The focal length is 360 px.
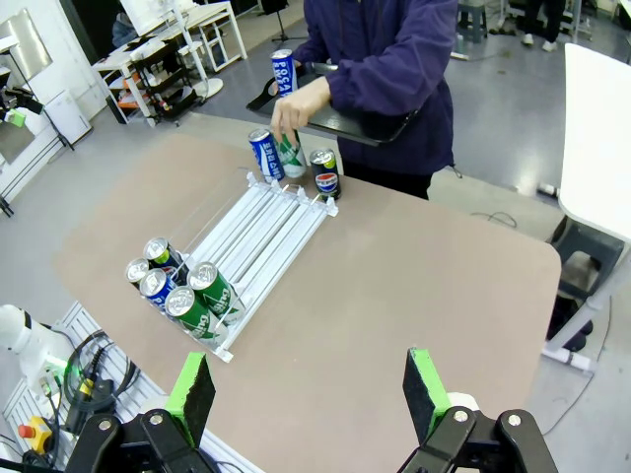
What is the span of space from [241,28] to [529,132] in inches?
155.32

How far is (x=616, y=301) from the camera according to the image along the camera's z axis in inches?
51.44

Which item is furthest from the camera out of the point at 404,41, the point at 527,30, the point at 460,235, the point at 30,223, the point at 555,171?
the point at 527,30

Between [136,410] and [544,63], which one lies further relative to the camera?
[544,63]

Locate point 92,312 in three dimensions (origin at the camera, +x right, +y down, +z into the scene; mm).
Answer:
(-526, 157, 719)

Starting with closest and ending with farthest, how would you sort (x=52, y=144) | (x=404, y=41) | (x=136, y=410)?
(x=404, y=41), (x=136, y=410), (x=52, y=144)

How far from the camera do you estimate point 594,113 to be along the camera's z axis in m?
0.822

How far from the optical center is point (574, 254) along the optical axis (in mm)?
1434

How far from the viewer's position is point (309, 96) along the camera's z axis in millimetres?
620

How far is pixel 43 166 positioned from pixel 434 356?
14.547 ft

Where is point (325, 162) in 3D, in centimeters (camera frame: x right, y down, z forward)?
(1.8, -16.3, 68.7)

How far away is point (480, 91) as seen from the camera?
2.436 metres

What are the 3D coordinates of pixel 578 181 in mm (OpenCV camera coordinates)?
(627, -154, 690)

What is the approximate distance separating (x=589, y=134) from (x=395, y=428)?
93.1 centimetres

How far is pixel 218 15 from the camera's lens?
2.944 meters

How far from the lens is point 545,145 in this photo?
1975mm

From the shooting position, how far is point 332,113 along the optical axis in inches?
27.38

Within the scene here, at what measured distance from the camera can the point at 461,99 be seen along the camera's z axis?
239.8 centimetres

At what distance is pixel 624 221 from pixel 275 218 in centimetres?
80.9

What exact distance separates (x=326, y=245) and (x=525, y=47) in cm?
363.5

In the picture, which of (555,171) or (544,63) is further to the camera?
(544,63)

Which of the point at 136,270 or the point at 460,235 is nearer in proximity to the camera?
the point at 136,270

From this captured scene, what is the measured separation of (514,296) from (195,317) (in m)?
0.535
